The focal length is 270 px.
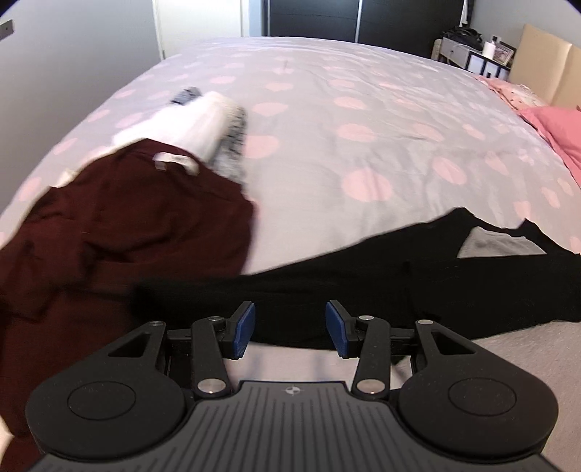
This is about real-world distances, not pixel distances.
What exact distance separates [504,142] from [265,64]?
29.31 inches

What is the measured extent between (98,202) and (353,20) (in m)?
2.36

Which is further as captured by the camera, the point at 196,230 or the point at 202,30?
the point at 202,30

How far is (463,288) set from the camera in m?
0.25

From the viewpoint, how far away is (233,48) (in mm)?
920

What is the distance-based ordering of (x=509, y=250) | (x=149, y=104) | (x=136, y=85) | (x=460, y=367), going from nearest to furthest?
(x=460, y=367) → (x=509, y=250) → (x=149, y=104) → (x=136, y=85)

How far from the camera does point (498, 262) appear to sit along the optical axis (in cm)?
27.1

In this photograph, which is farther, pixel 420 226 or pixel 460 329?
pixel 420 226

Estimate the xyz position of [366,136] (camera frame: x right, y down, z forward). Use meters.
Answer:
(0.132, -0.188, 0.442)

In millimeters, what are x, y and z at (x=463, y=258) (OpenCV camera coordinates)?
(201, 19, 274)

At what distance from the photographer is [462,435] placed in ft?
0.12

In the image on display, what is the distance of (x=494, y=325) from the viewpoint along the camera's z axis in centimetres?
22.5

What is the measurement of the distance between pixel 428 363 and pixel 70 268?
25.6cm

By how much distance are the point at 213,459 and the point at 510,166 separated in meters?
0.69

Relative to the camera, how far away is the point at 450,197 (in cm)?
35.7

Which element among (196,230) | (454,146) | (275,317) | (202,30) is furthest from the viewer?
(202,30)

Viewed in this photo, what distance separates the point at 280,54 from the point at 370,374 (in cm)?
105.9

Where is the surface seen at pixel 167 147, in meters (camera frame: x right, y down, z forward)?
(-0.142, -0.109, 0.274)

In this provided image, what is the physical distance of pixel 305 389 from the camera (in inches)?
2.38

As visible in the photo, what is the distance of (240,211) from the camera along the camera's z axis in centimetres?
27.7

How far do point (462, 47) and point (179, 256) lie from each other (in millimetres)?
2004

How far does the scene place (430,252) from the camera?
280 mm
